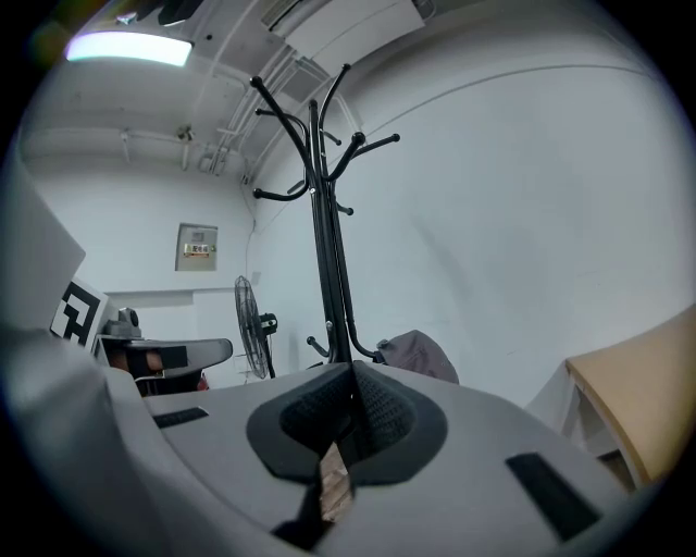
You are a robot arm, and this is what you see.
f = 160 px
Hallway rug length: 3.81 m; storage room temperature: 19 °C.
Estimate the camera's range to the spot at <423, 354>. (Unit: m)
0.24 m
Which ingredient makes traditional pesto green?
Basil
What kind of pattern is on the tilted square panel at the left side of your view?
It has a blocky black-and-white pattern, like a square visual marker.
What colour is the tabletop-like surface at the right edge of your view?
It is a light tan colour.
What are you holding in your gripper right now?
I don't appear to be holding anything in my gripper.
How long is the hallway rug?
The hallway rug is 3.81 m long.
